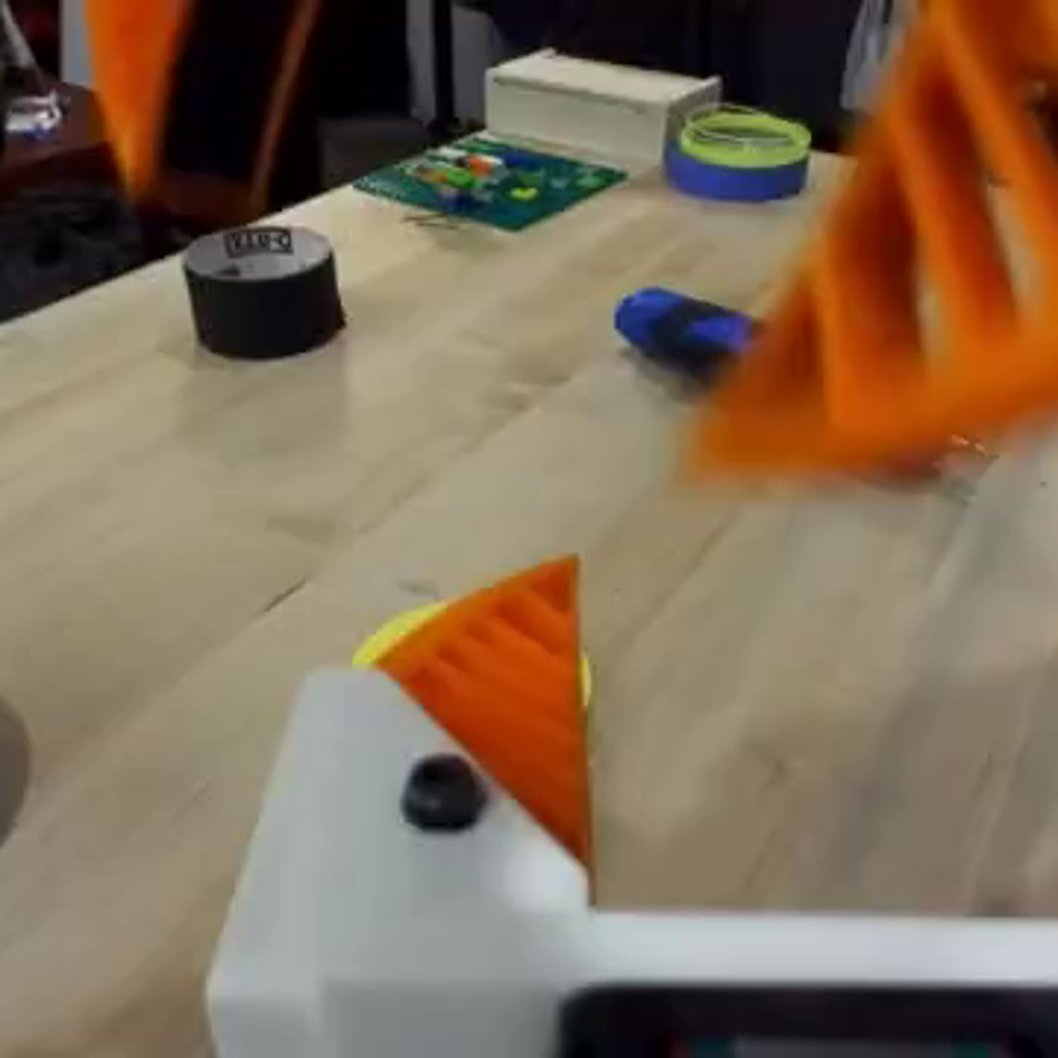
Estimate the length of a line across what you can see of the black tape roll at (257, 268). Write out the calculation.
True span ≈ 8.0 cm
Opposite edges: (193, 305), (335, 279)
Span in the image = sqrt((335 - 193)^2 + (305 - 279)^2) = 144 px
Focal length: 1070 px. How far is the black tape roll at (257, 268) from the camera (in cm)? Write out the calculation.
Distance from the camera = focal length * true span / span in the image = 1070 * 8.0 / 144 = 59.4 cm
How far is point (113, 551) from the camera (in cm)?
46.6
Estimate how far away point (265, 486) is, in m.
0.510
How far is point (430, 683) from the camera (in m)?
0.131
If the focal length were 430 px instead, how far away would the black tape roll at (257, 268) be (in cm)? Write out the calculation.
Distance from the camera = focal length * true span / span in the image = 430 * 8.0 / 144 = 23.9 cm
